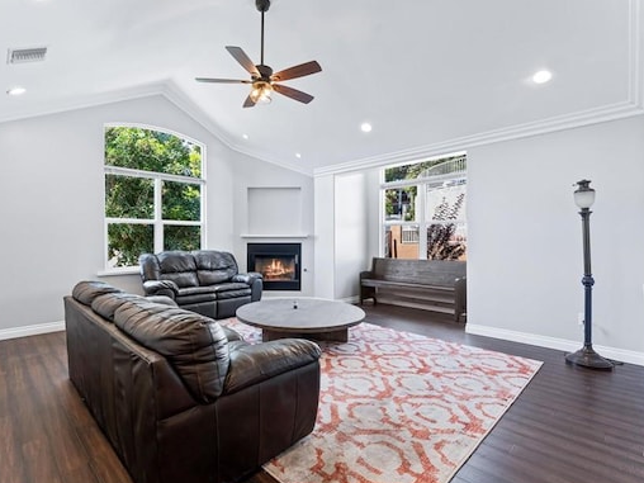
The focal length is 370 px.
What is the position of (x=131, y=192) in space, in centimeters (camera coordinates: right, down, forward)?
(-303, -78, 561)

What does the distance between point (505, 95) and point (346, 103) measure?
1.78 m

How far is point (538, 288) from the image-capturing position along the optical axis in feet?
14.6

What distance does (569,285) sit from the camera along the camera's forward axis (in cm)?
424

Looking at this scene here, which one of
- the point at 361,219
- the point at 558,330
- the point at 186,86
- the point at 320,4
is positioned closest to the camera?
the point at 320,4

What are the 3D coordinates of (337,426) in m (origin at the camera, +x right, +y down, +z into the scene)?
(0.09, 1.20, 2.43)

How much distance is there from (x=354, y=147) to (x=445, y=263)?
2353 mm

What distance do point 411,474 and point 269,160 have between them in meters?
6.00

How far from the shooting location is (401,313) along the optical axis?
6.00 meters

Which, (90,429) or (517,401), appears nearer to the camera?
(90,429)

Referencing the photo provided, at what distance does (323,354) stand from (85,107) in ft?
15.3

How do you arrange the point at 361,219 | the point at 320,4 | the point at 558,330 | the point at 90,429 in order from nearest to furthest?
the point at 90,429 < the point at 320,4 < the point at 558,330 < the point at 361,219

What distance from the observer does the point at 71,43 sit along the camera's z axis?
10.00 ft

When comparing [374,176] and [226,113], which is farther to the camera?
[374,176]

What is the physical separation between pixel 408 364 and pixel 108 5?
3.98 m

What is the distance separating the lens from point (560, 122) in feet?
13.9

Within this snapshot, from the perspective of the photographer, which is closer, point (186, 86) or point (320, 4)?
point (320, 4)

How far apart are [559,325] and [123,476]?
4371 mm

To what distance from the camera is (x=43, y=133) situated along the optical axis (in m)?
4.57

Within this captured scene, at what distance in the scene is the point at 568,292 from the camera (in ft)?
13.9

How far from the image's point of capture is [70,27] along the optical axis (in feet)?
9.07

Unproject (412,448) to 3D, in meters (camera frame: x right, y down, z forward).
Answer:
(0.52, 1.21, 2.24)

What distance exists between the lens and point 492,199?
478 cm
